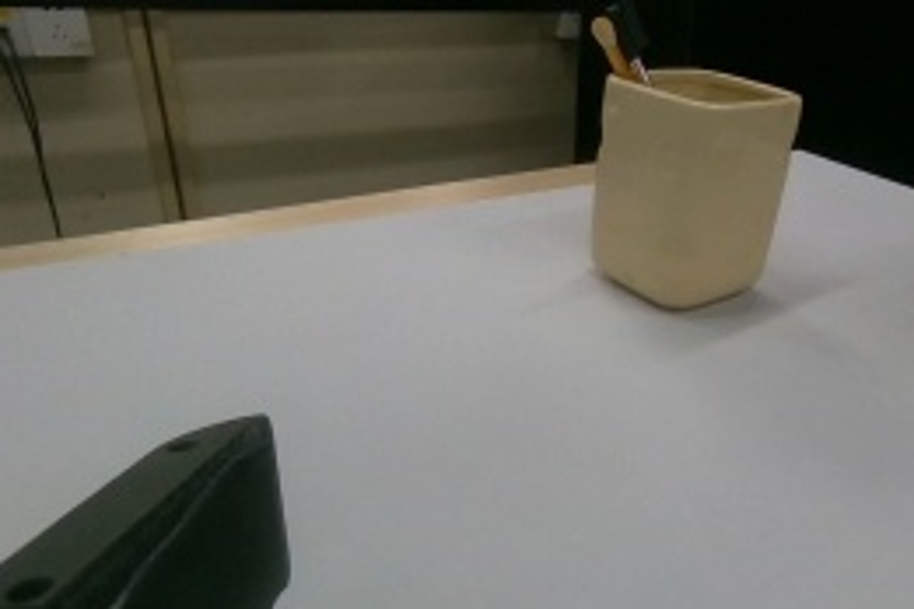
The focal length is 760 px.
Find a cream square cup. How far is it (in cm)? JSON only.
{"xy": [698, 131], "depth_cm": 35.9}
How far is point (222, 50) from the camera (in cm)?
134.7
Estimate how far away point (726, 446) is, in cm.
31.2
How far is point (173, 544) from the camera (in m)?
0.067
